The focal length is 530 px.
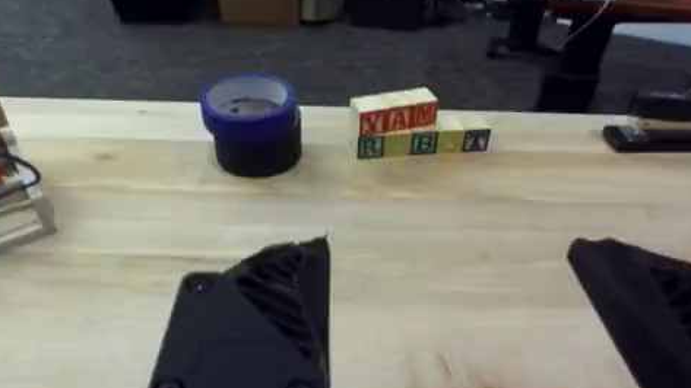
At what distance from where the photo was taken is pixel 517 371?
1.268ft

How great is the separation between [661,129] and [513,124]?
0.16 metres

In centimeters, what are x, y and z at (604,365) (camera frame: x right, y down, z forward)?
(19.0, 12.7, 39.4)

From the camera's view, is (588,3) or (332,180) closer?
(332,180)

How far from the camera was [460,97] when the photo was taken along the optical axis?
258.8 cm

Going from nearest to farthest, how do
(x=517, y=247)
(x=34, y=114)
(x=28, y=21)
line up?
(x=517, y=247) < (x=34, y=114) < (x=28, y=21)

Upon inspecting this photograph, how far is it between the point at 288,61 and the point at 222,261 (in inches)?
99.13

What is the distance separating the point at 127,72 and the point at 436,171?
2527 mm

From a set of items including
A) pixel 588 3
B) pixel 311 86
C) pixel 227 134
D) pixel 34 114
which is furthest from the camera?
pixel 311 86

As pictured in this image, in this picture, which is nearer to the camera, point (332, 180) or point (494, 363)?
point (494, 363)

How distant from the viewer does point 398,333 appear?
408 mm

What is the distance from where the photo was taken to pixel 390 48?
3018 mm

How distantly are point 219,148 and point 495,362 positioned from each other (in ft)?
1.09

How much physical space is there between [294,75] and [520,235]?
92.85 inches

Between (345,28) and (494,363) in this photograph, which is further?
(345,28)

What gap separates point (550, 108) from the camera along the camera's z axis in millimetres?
1612

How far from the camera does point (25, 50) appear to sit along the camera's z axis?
9.482 feet

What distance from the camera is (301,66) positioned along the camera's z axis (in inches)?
111.11

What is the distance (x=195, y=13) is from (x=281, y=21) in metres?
0.60

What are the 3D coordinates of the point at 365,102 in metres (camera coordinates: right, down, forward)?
(0.021, -0.097, 0.569)

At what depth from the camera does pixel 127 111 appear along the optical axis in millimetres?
654

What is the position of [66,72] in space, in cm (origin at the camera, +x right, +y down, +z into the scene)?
(-142.6, -62.2, 269.7)

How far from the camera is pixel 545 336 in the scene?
1.351ft
